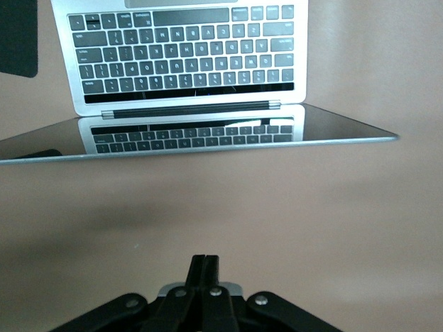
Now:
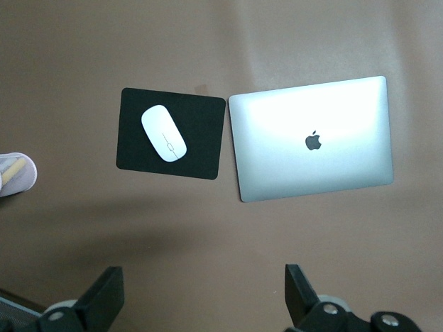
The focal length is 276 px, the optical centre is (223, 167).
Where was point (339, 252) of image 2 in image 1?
[224, 195]
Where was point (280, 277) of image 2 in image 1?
[143, 225]
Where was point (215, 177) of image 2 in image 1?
[34, 74]
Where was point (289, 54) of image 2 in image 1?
out of view
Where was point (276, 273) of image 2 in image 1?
[136, 220]
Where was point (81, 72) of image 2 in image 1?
out of view
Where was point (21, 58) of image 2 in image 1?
out of view
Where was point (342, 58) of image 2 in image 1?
out of view
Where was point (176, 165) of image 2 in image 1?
out of view
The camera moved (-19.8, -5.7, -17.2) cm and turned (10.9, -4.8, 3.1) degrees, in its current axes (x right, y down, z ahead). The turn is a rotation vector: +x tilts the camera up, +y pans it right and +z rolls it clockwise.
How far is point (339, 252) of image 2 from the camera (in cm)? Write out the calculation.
In image 1: (224, 195)
Lens distortion: small
With the camera's turn undone = (224, 195) rotated by (-10.9, 4.8, -3.1) degrees = (251, 249)
Parallax in x = 251 - 339 = -88 px
Pixels from centre = 251 - 223 = 28 px
Depth = (focal length * move right - pixels from centre * move ahead) / parallax = (276 * (-19.8) - 28 * (-17.2)) / (-88) = (-5464.8 - (-481.6)) / (-88) = -4983.2 / (-88) = 56.6 cm
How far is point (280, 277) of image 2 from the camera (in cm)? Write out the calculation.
In image 1: (143, 225)
Lens distortion: small
With the camera's turn undone = (143, 225) rotated by (-10.9, 4.8, -3.1) degrees = (168, 285)
Parallax in x = 168 - 280 = -112 px
Pixels from centre = 168 - 223 = -55 px
Depth = (focal length * move right - pixels from centre * move ahead) / parallax = (276 * (-19.8) - (-55) * (-17.2)) / (-112) = (-5464.8 - 946) / (-112) = -6410.8 / (-112) = 57.2 cm
